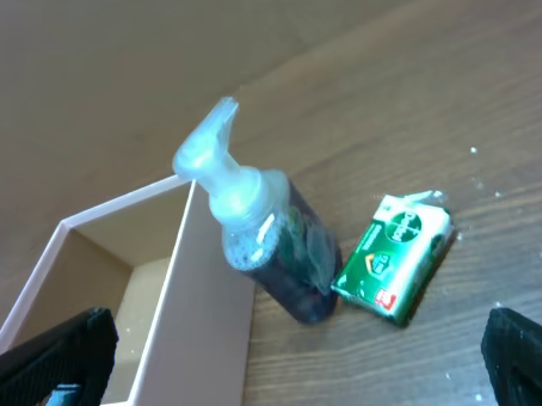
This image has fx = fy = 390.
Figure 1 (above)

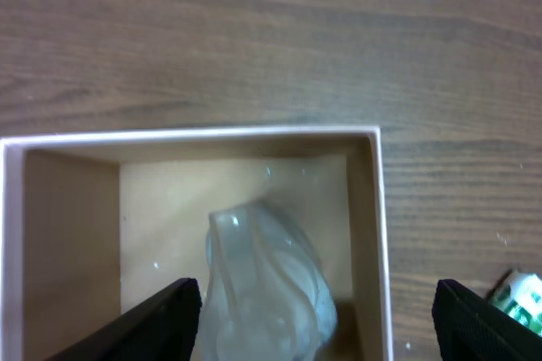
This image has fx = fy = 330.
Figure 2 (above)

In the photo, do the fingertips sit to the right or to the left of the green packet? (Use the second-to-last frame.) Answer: left
